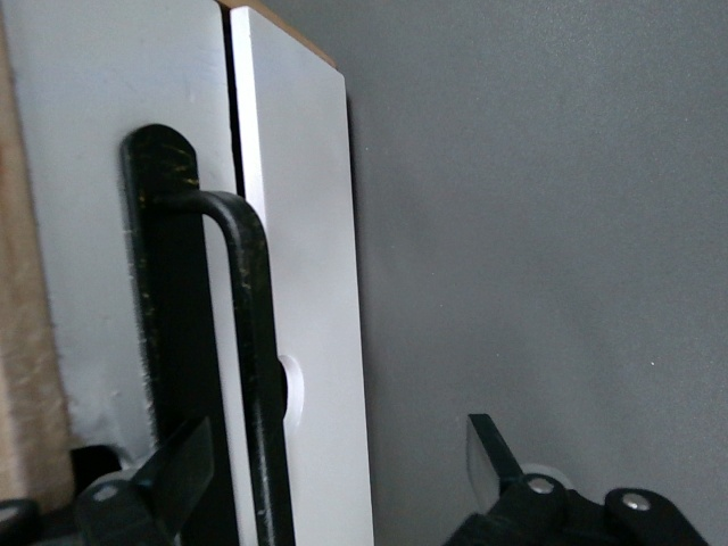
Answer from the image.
At which pixel can you see a black bar handle, and how far away, in cm? Return JSON.
Answer: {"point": [245, 341], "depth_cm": 13}
Does the spot at pixel (x=454, y=399) or the spot at pixel (x=513, y=530) sit farther from the camera? Return JSON.
Answer: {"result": "spot at pixel (x=454, y=399)"}
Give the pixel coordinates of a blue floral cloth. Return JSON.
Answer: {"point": null}
